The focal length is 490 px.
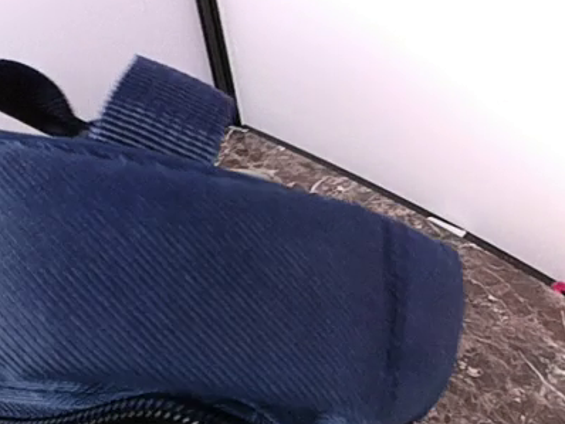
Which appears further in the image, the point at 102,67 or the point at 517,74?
the point at 102,67

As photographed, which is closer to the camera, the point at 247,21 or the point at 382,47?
the point at 382,47

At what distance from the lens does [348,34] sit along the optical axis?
658mm

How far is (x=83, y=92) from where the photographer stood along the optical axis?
776 millimetres

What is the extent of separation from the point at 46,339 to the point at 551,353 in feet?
1.751

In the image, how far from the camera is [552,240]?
0.545 m

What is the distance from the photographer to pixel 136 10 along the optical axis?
30.86 inches

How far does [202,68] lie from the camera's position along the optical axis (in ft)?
3.044

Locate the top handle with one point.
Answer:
(158, 102)

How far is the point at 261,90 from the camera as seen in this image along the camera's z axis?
0.887 metres

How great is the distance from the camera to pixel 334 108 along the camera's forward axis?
75.5 centimetres

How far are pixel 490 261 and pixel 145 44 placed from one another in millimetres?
672

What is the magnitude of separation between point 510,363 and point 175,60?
75.3 centimetres

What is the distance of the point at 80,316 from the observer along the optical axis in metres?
0.075

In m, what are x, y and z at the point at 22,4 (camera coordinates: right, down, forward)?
(-0.399, -0.336, 0.643)

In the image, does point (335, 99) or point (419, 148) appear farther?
point (335, 99)

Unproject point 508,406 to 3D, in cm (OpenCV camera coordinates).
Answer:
(23.0, 18.9, 42.5)

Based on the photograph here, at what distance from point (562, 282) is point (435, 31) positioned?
351 mm
